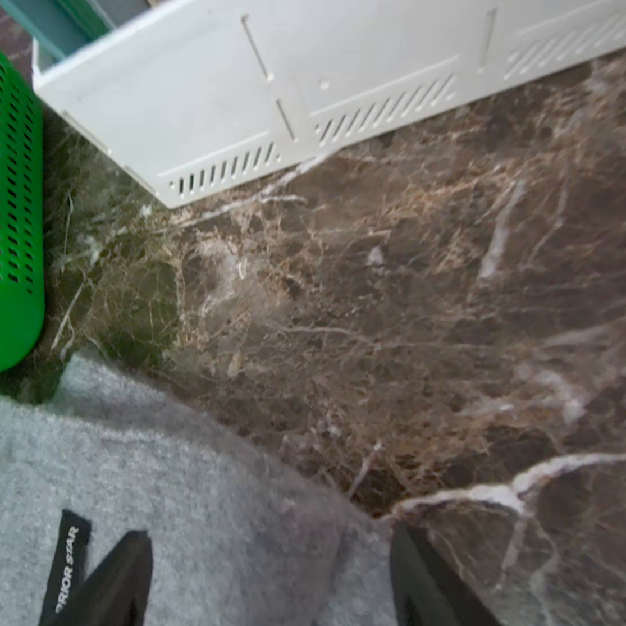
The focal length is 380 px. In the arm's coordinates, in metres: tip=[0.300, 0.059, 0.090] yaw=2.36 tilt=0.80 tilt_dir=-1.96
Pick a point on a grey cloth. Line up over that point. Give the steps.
Grey cloth: pixel (272, 595)
Where the gripper would land: (310, 524)
Error right in the image ≈ -0.016 m
Error up in the image ≈ -0.023 m
Image right, in the arm's axes = (cos(yaw), sin(yaw)) = (cos(2.36), sin(2.36)) = (-0.710, 0.704)
Image up, in the arm's axes = (-sin(yaw), cos(yaw)) = (-0.704, -0.710)
Move = error right × image right + error up × image up = -0.016 × (-0.710, 0.704) + (-0.023) × (-0.704, -0.710) = (0.028, 0.005) m
New position = tip + move = (0.300, 0.059) + (0.028, 0.005) = (0.328, 0.064) m
Length of the move = √(0.028² + 0.005²) = 0.028 m
Lined up before the move (within 0.02 m)? 0.028 ≥ 0.02, so no
